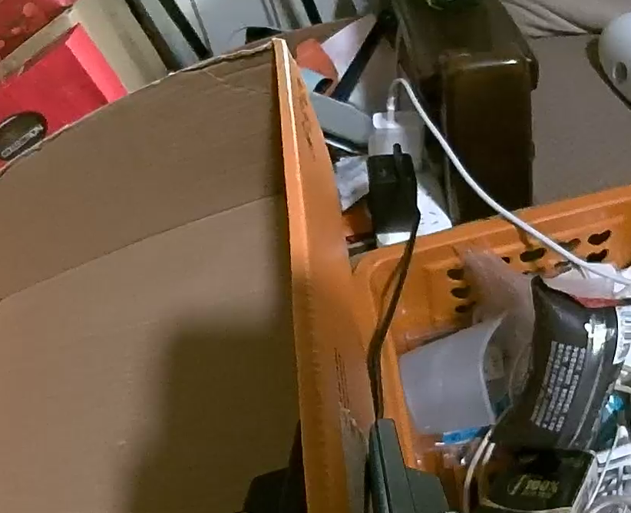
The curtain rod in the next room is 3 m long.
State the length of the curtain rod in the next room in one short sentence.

The curtain rod is 3 m long.

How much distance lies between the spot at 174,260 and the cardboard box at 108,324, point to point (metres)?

0.055 m

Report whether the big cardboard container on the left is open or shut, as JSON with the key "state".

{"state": "open"}

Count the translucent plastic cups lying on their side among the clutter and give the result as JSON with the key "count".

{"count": 1}

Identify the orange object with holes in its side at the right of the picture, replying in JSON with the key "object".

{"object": "plastic basket"}

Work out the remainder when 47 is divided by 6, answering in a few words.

The remainder is 5.

